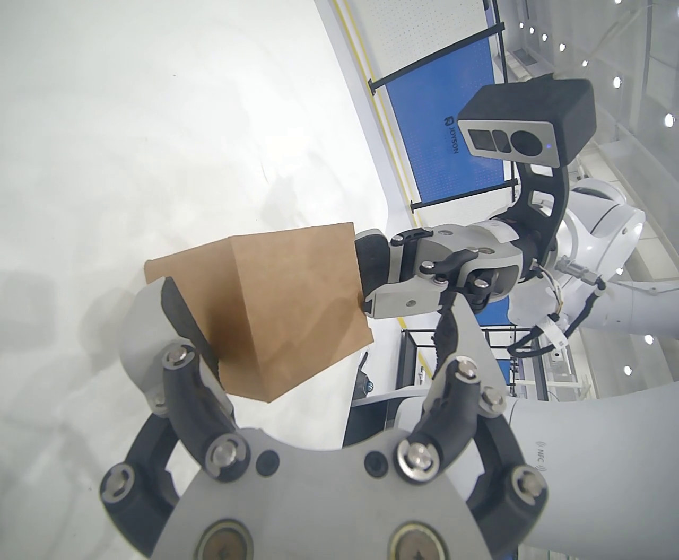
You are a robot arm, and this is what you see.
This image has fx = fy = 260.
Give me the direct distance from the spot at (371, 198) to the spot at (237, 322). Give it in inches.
18.7 in
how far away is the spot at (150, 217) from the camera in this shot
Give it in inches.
6.2 in
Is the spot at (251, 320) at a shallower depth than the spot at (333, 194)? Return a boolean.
True
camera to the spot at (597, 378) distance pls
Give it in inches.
143.6 in
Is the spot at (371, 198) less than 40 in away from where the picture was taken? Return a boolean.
True
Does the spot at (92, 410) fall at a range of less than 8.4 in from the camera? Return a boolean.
True
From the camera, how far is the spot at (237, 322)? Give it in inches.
4.6 in
